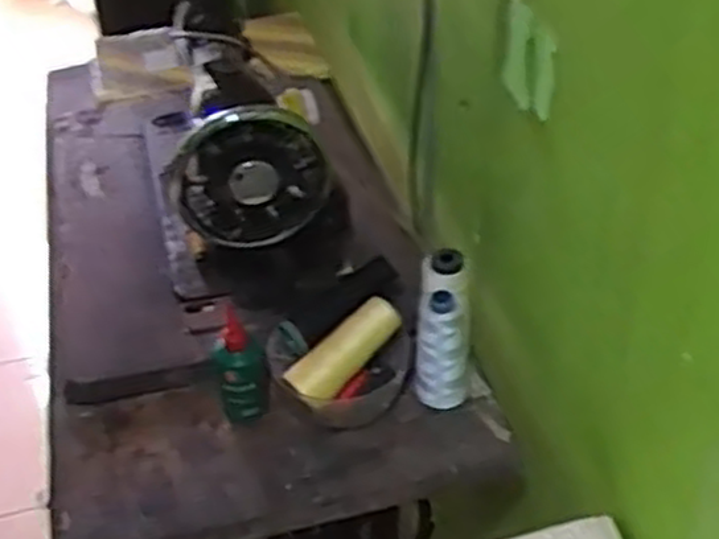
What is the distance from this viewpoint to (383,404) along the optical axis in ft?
2.826

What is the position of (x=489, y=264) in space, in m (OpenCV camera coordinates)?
(0.132, -0.005, 1.001)

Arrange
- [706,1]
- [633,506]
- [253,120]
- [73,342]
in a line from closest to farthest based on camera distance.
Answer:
[706,1] → [633,506] → [253,120] → [73,342]

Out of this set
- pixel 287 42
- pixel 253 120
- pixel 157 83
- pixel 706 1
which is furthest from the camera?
pixel 287 42

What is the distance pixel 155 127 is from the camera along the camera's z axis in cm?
123.0

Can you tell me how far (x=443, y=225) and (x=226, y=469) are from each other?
0.365 m

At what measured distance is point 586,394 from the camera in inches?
31.87

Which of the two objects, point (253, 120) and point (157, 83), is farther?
point (157, 83)

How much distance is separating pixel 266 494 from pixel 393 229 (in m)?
0.374

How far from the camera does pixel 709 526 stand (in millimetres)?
639

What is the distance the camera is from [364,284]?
2.924 ft

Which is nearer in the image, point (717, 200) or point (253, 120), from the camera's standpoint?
point (717, 200)

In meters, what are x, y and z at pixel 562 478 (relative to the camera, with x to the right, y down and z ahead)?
(0.169, 0.175, 0.820)

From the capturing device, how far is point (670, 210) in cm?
63.3

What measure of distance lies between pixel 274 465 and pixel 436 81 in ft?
1.318

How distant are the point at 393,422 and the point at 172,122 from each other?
0.543 m

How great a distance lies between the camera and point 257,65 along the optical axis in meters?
1.106

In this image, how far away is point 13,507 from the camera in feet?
5.657

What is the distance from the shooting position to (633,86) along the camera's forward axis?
62.7 cm

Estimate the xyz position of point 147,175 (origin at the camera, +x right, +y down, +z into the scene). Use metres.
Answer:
(-0.257, -0.115, 1.194)

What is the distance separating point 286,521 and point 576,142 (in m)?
0.380

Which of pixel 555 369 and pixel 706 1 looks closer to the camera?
pixel 706 1

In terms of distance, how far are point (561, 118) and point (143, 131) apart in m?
0.640
